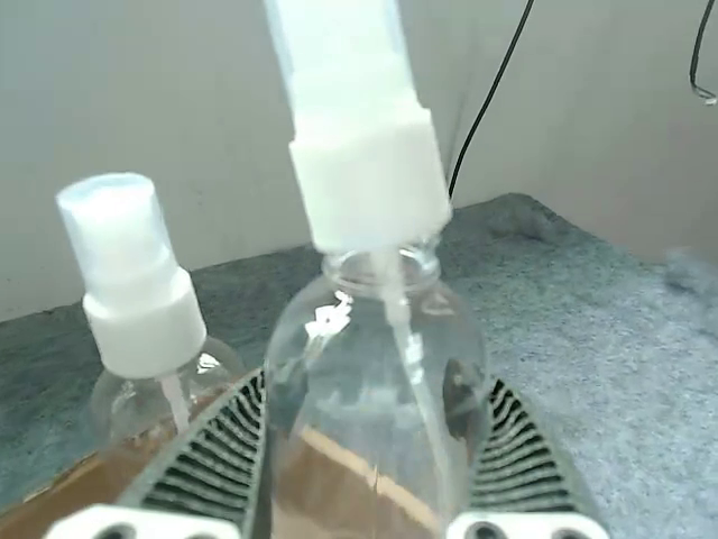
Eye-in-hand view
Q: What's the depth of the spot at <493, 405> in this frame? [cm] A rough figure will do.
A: Approx. 11 cm.
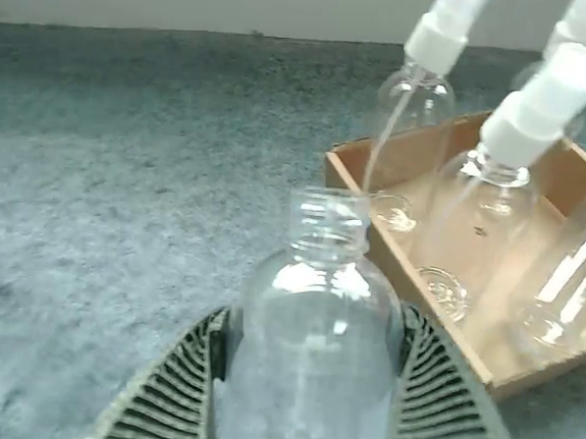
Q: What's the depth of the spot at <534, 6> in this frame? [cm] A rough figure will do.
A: Approx. 42 cm.
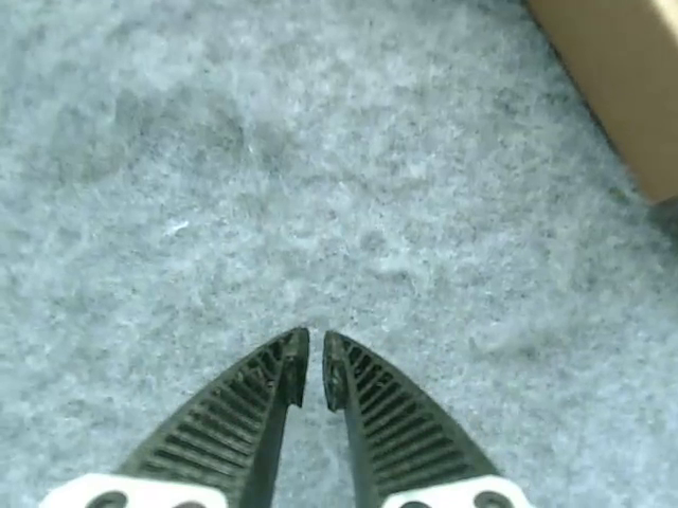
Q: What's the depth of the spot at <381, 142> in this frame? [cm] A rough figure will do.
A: Approx. 15 cm.
